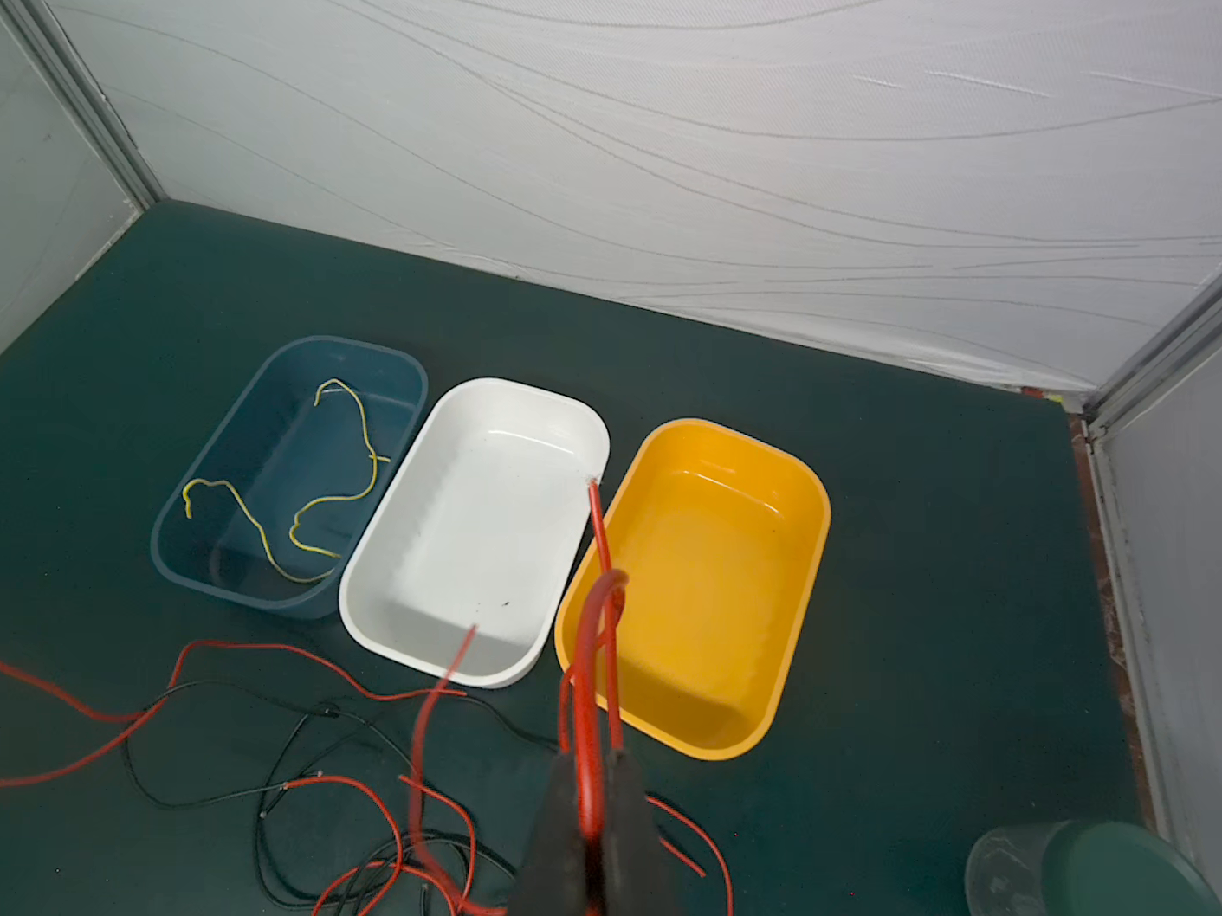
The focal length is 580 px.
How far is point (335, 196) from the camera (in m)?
0.713
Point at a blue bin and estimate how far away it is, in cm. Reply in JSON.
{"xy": [283, 447], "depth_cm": 57.5}
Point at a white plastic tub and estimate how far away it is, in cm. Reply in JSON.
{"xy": [462, 555], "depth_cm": 52.1}
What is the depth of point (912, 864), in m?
0.405
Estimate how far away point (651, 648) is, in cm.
47.8
